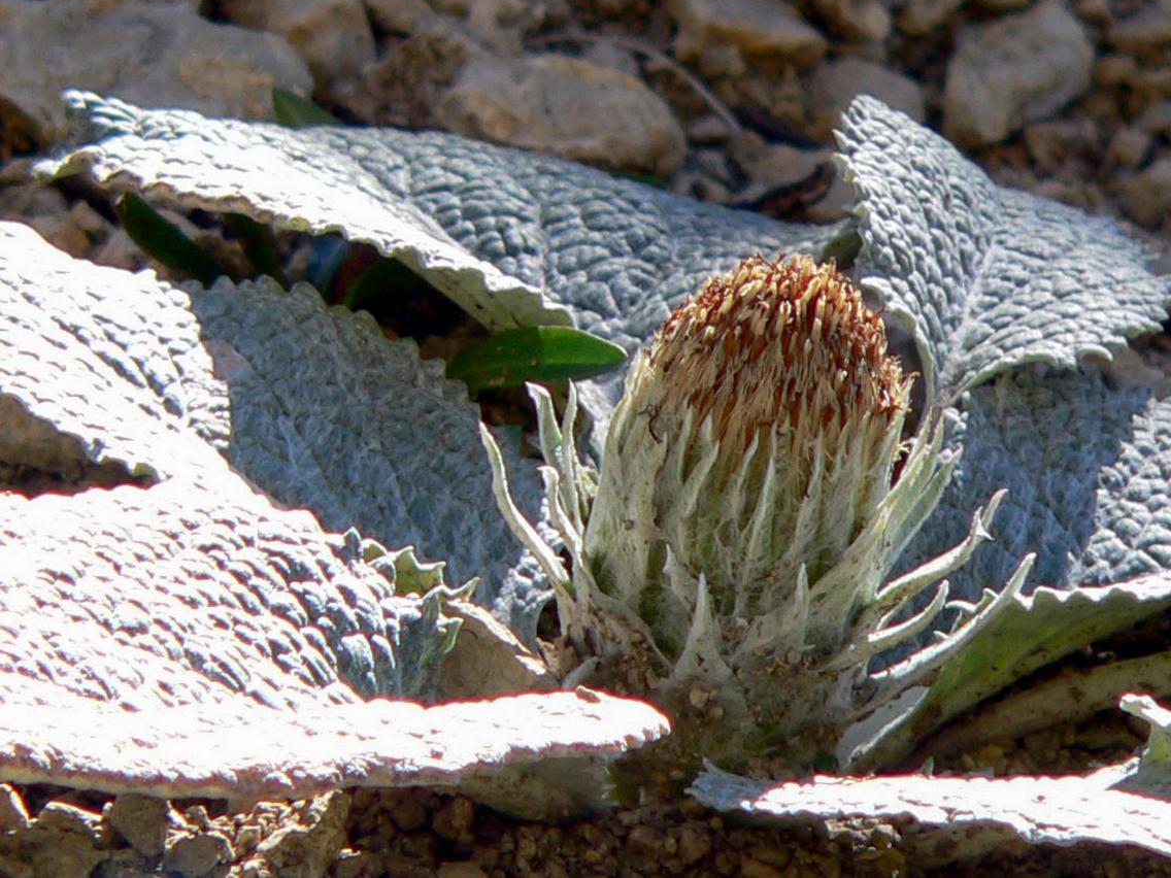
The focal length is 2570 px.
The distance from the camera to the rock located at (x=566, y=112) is 44 centimetres.
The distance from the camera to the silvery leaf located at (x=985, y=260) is 39 centimetres.
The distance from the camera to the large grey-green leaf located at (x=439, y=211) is 38 centimetres.
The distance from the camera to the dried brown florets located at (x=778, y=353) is 30 centimetres.
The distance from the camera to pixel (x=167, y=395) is 34 centimetres.
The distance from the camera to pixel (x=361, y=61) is 46 centimetres.
